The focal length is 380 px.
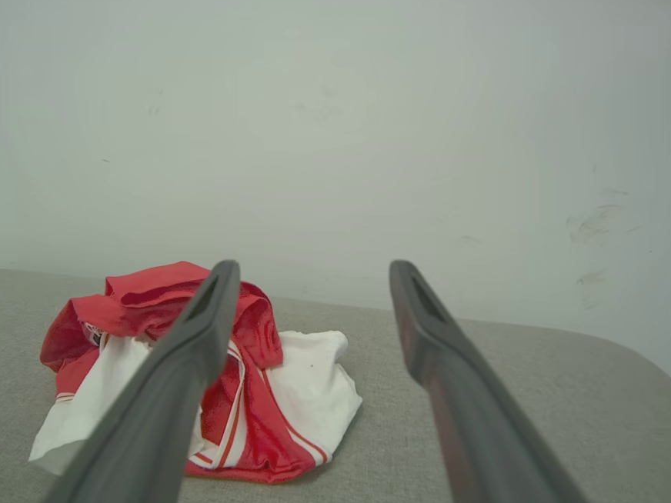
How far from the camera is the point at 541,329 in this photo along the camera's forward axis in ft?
1.74

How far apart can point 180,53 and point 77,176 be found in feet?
1.01

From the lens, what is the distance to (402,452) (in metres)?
0.29

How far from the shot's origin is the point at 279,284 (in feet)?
2.29

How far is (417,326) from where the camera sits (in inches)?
3.19

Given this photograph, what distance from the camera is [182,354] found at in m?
0.08

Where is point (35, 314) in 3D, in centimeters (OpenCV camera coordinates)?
(-36.5, 7.6, 42.4)

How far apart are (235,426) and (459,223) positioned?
49.8 cm

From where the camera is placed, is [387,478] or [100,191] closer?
[387,478]

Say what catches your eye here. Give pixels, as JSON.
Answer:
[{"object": "garment", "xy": [119, 373]}]

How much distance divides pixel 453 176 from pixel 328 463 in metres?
0.48

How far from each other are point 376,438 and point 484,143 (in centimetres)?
48.4

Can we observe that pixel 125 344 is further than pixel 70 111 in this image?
No

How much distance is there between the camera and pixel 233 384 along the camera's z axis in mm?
295

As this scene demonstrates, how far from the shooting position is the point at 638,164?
0.59 metres

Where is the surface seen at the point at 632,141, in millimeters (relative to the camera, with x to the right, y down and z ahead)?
(453, -168, 582)

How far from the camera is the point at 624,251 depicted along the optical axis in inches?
24.81

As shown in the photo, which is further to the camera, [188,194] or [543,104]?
[188,194]
